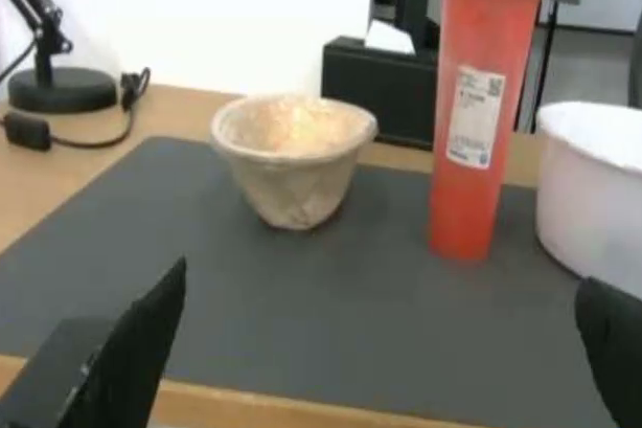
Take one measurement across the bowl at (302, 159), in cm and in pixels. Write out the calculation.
Actual span ≈ 13.3 cm
Edge pixels: (215, 115), (350, 183)
Span in the image = √((350 - 215)² + (183 - 115)²) = 151 px
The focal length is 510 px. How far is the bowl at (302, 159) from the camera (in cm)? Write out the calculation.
Depth = focal length · actual span / span in the image = 510 · 13.3 / 151 = 44.9 cm
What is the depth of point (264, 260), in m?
0.427
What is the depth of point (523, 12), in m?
0.385
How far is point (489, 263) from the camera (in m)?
0.462
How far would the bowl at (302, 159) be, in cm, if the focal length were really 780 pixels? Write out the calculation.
Depth = focal length · actual span / span in the image = 780 · 13.3 / 151 = 68.7 cm
